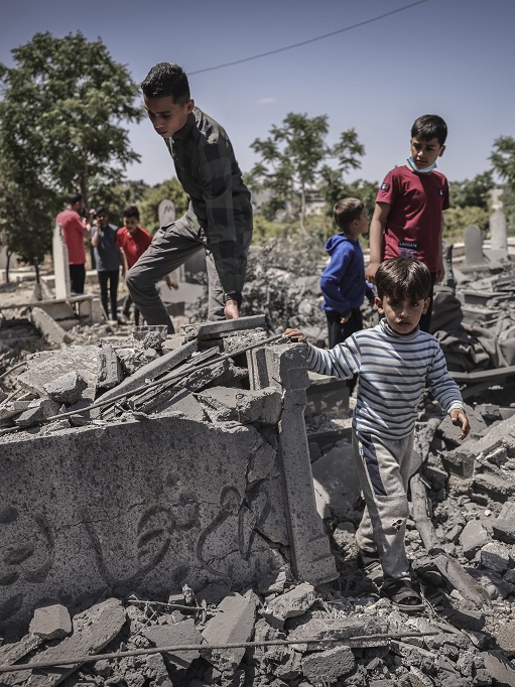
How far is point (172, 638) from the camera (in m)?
2.547
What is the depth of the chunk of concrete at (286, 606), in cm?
281.0
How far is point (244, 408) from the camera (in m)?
2.932
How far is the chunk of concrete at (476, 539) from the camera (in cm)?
366.6
